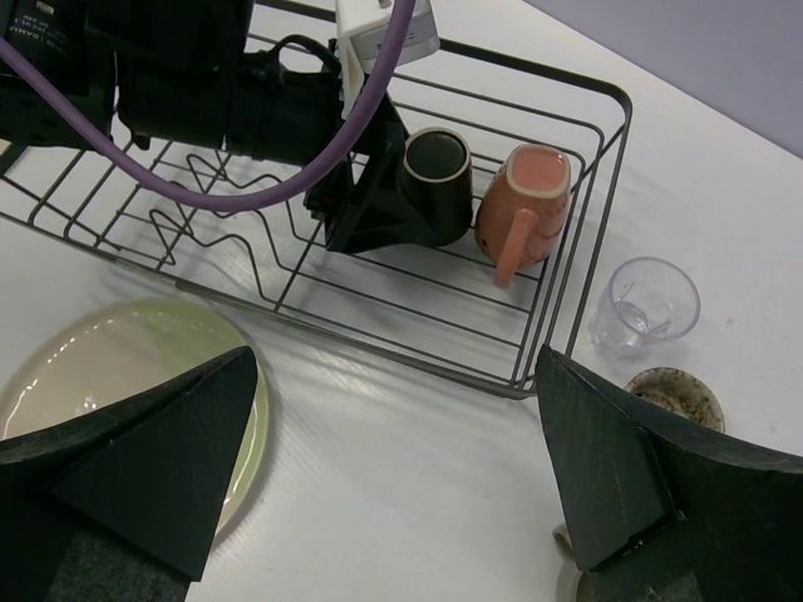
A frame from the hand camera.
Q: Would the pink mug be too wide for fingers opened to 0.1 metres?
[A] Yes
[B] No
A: [B]
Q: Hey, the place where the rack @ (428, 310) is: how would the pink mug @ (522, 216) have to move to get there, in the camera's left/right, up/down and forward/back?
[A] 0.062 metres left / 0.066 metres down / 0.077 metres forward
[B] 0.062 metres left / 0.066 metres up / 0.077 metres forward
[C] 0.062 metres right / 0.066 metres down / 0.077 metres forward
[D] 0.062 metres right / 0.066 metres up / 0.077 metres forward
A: [A]
